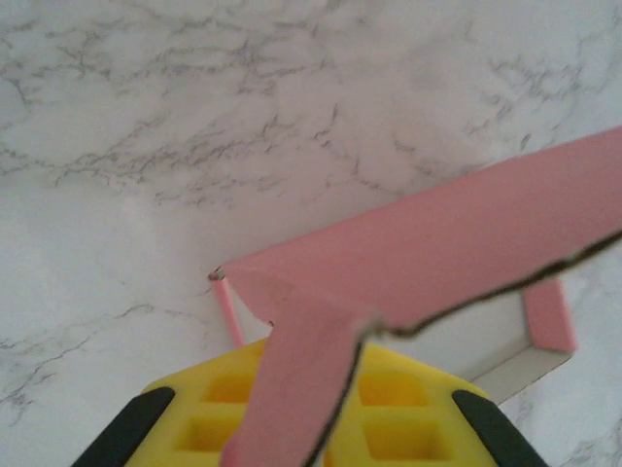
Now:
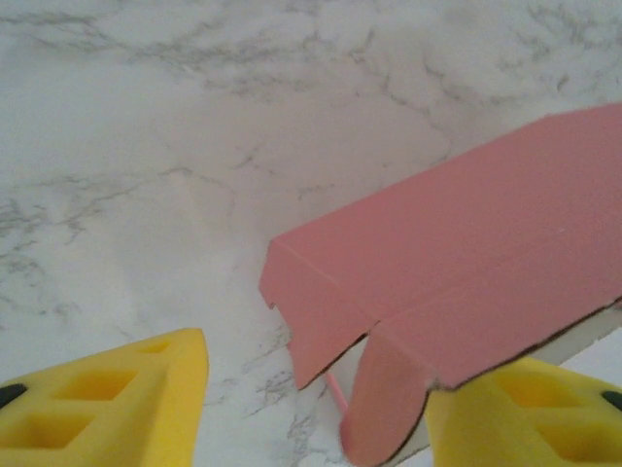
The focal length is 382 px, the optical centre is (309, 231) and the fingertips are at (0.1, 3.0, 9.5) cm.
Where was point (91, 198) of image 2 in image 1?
[37, 363]
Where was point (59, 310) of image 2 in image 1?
out of view
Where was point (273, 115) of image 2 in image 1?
[239, 223]
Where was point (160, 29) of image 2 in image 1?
[89, 136]
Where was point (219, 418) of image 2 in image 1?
out of view
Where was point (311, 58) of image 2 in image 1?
[273, 149]
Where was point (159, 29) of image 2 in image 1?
[88, 136]
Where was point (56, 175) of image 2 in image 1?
out of view
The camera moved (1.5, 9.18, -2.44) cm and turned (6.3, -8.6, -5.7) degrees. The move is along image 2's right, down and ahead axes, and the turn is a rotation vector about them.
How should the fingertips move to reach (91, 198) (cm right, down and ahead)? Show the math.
Same point in image 1: (37, 363)
Lens distortion: small
Corrected for the turn = (37, 363) rotated by (-6.3, 8.6, 5.7) degrees = (94, 373)
Parallax in y = 373 - 198 = 175 px
Pixels from centre = 373 - 231 = 142 px
Depth = (focal length * move down - pixels from centre * move ahead) / parallax = (382 * 9.18 - 142 * (-2.44)) / 175 = (3506.76 - (-346.48)) / 175 = 3853.24 / 175 = 22.0 cm
Right of the camera ≈ -12.7 cm
Down from the camera ≈ -1.9 cm
Offset = (right, down, depth) - fingertips = (-12.7, -1.9, 22.0) - (0.1, 3.0, 9.5) = (-12.8, -4.9, 12.5) cm
Between the fingers? no
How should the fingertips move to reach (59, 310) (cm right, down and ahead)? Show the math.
Same point in image 1: out of view, so can't triangulate
Estimated depth ≈ 20.9 cm
Right of the camera ≈ -13.9 cm
Down from the camera ≈ 4.4 cm
Offset = (right, down, depth) - fingertips = (-13.9, 4.4, 20.9) - (0.1, 3.0, 9.5) = (-14.0, 1.4, 11.4) cm
Between the fingers? no
